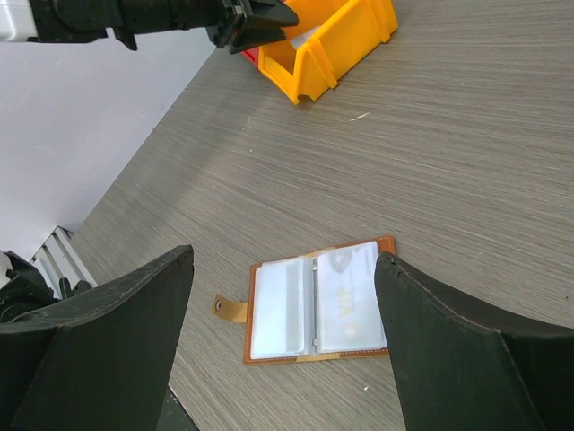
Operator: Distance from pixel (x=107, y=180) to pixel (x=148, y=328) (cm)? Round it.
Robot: approximately 70 cm
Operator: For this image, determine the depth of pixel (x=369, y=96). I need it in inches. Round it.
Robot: approximately 17 in
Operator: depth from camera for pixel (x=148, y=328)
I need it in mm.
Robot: approximately 104 mm
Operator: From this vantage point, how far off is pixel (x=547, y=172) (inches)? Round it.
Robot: approximately 11 in
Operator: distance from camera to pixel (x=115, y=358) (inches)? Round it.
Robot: approximately 3 in
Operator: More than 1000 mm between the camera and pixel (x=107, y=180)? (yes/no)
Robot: no
